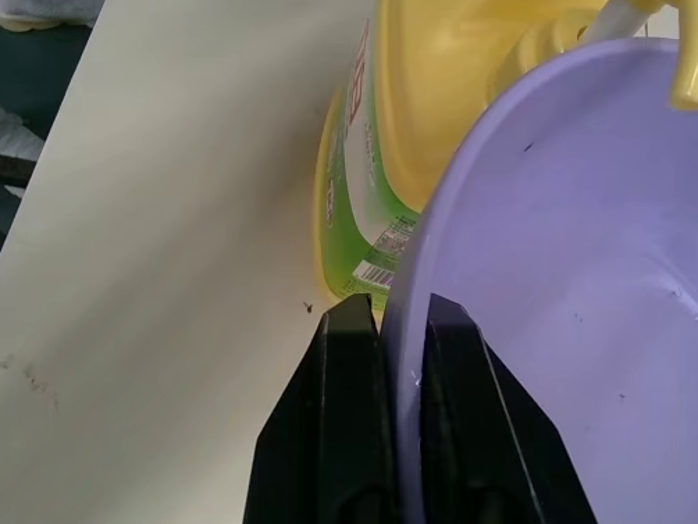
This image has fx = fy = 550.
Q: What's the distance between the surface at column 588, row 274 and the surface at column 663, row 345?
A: 2.8 cm
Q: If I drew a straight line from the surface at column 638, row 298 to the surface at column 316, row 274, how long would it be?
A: 15.6 cm
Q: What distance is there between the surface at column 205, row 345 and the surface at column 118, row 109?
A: 13.0 cm
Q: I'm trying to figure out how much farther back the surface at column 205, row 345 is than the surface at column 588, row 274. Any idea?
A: 11.1 cm
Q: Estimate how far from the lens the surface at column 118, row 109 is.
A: 27.9 cm
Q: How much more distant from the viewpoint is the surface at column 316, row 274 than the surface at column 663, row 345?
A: 12.8 cm
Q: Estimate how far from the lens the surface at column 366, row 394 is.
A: 6.5 cm
